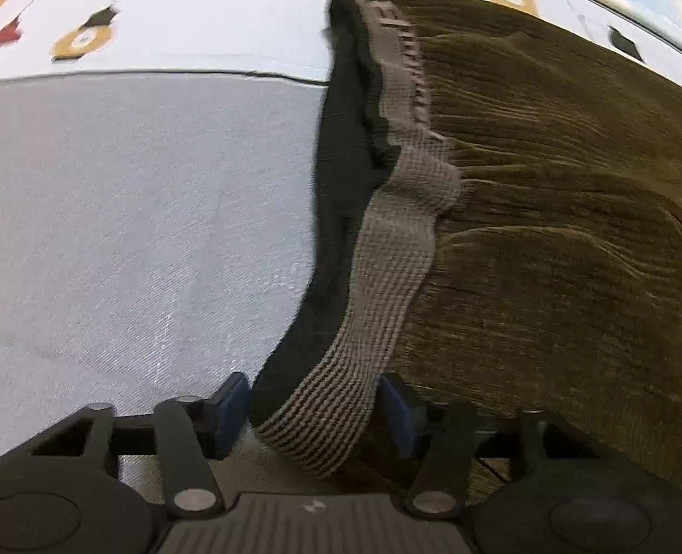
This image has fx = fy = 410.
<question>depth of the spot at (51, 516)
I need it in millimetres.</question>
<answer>44</answer>
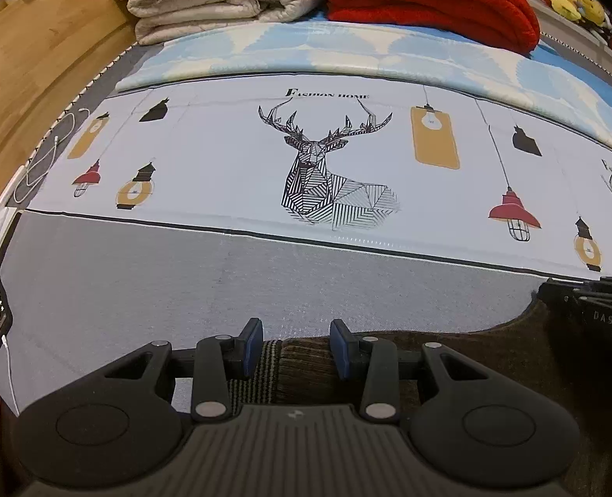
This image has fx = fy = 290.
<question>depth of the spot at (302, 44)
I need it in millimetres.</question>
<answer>481</answer>
